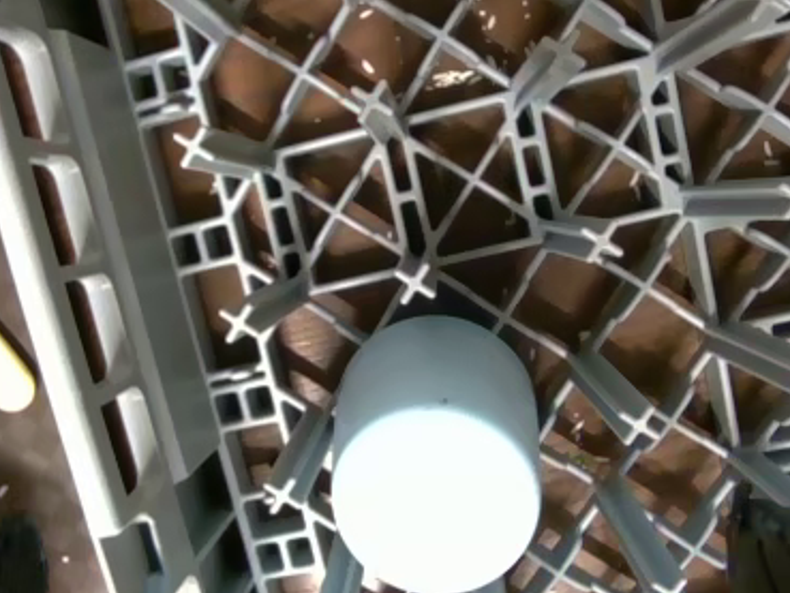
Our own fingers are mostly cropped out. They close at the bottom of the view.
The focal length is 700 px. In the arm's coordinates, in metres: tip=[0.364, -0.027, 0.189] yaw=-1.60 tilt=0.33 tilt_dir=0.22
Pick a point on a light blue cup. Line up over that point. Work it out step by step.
Light blue cup: pixel (431, 452)
Going straight down, the gripper lands at: (402, 399)
Error right in the image ≈ 0.008 m
Error up in the image ≈ -0.013 m
Image right, in the arm's axes = (cos(yaw), sin(yaw)) = (cos(-1.60), sin(-1.60)) = (-0.029, -1.000)
Image up, in the arm's axes = (-sin(yaw), cos(yaw)) = (1.000, -0.029)
Move = error right × image right + error up × image up = 0.008 × (-0.029, -1.000) + (-0.013) × (1.000, -0.029) = (-0.013, -0.008) m
Target = tip + move = (0.364, -0.027) + (-0.013, -0.008) = (0.351, -0.035) m
Distance to move = √((-0.013)² + (-0.008)²) = 0.015 m
Lined up to begin with (within 0.02 m)? 0.015 < 0.02, so yes
